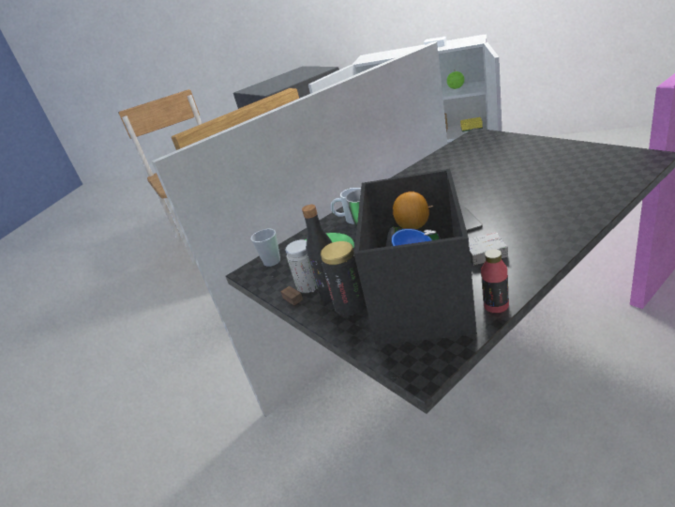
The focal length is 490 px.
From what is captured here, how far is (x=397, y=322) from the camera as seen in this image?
949 mm

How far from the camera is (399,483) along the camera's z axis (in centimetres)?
146.1

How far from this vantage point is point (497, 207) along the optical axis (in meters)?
1.334

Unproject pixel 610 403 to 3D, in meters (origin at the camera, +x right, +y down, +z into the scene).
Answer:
(0.861, 0.471, 1.528)

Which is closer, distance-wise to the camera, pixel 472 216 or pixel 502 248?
pixel 502 248

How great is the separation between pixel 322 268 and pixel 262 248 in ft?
0.872

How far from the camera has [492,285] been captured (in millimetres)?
954

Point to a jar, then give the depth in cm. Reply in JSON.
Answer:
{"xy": [343, 278], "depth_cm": 102.2}

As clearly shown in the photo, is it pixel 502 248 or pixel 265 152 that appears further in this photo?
pixel 265 152

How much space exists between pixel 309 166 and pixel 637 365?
1279 mm

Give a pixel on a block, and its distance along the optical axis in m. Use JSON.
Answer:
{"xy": [292, 295], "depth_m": 1.160}

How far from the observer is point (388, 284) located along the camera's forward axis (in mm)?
901

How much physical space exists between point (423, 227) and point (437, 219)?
0.128 ft

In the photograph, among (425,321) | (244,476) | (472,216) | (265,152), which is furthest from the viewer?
(244,476)

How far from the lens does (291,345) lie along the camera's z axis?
5.825 ft

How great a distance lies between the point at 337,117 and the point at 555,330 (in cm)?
112.6

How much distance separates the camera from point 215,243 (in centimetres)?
146.3

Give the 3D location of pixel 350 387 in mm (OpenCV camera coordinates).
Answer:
(47, 496, 1826)

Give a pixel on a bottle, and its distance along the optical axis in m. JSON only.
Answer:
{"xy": [494, 283], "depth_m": 0.949}

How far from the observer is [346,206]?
1.411 metres
